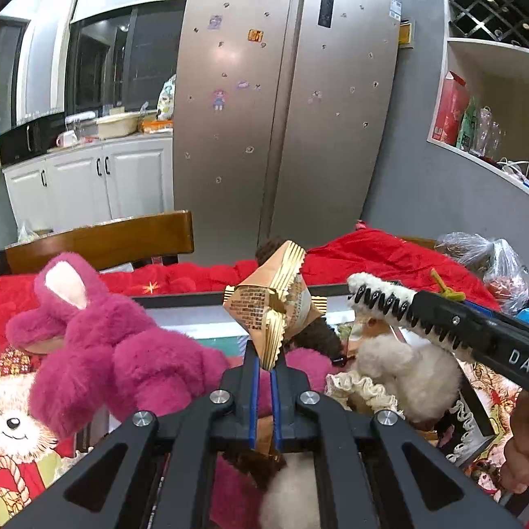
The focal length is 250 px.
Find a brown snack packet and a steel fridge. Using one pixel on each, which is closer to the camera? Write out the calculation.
Brown snack packet: pixel (273, 305), depth ≈ 10.8 cm
Steel fridge: pixel (283, 87), depth ≈ 74.3 cm
Compare the depths: 10.8 < 74.3
Closer: brown snack packet
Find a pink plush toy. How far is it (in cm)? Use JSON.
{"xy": [117, 360], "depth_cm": 9.5}
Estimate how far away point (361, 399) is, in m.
0.141
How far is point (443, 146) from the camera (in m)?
0.654
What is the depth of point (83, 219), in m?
1.290
